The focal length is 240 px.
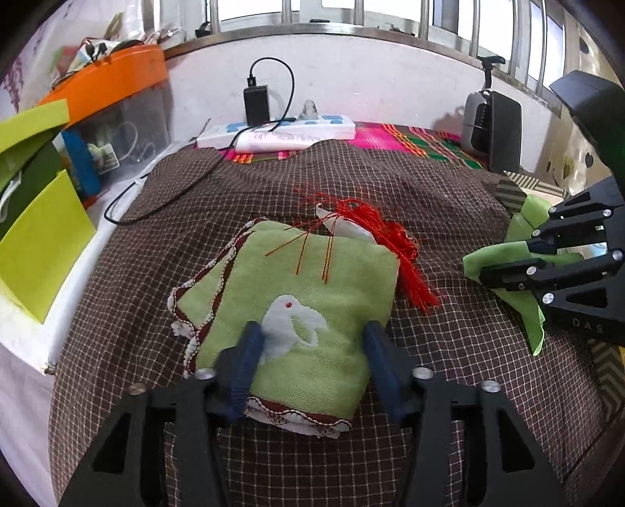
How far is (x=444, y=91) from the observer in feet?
1.207

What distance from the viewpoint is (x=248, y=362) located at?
8.5 centimetres

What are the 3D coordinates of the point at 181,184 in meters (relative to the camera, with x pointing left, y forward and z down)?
(0.144, 0.229, -0.089)

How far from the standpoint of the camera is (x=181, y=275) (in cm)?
15.6

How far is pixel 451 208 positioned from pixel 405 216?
2.48 inches

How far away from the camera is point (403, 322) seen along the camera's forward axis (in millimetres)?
134

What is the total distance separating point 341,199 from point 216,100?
39.2 centimetres

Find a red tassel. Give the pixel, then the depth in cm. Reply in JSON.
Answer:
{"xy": [394, 249], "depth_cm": 14.3}

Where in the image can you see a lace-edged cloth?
(203, 296)

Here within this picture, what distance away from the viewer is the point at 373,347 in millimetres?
93

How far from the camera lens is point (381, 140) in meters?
0.355

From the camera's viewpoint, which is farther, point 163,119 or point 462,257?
point 163,119

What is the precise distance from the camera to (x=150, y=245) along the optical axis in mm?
178

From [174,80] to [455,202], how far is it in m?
0.548

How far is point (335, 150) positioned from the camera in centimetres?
26.7

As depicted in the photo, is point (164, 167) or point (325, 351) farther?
point (164, 167)

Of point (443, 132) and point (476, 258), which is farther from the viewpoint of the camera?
point (443, 132)

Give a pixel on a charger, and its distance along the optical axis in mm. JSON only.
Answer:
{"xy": [256, 106], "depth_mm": 313}

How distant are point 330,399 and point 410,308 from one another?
82 mm

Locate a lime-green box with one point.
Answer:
[43, 237]

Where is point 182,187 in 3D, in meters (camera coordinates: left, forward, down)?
(0.140, 0.225, -0.084)

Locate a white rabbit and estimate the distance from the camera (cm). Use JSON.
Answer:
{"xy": [304, 308], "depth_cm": 10.9}

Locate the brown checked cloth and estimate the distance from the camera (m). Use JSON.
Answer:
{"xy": [449, 187], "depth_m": 0.239}
